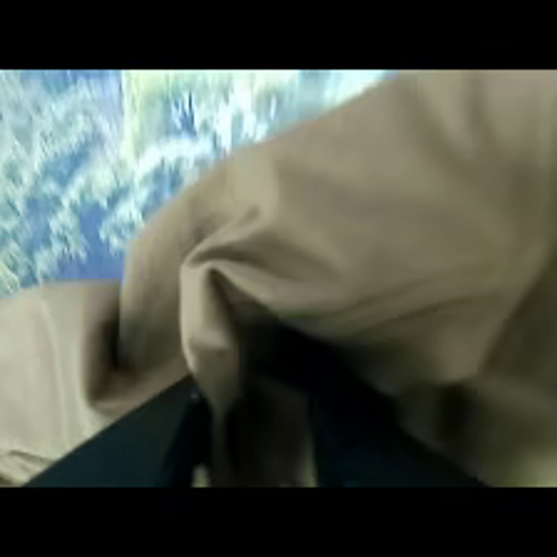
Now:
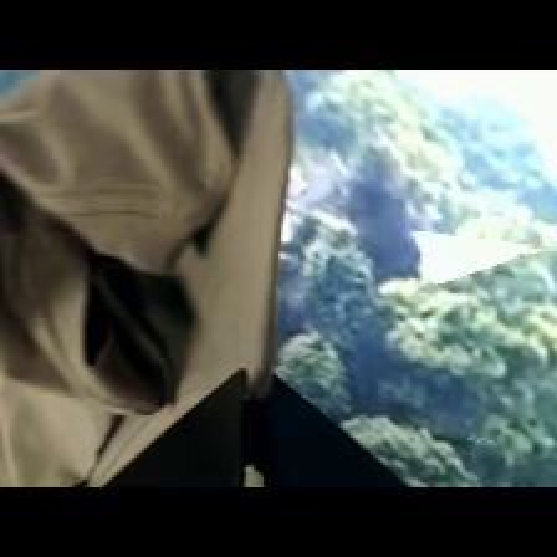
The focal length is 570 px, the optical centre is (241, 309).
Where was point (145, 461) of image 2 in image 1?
on the gripper
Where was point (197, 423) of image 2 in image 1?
on the gripper
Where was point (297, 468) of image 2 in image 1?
on the gripper
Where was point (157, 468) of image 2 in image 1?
on the gripper
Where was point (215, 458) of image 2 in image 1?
on the gripper
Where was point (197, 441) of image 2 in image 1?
on the gripper
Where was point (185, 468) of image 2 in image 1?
on the gripper
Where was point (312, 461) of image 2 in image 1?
on the gripper
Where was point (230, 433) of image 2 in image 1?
on the gripper
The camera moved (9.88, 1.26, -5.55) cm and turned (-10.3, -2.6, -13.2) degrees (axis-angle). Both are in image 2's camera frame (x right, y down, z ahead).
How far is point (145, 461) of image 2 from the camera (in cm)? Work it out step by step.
In image 1: it moves with the camera, so can't triangulate
Depth by eye ~ 10.7 cm
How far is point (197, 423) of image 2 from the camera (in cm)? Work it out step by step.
In image 1: it moves with the camera, so can't triangulate
Depth by eye ~ 12.5 cm
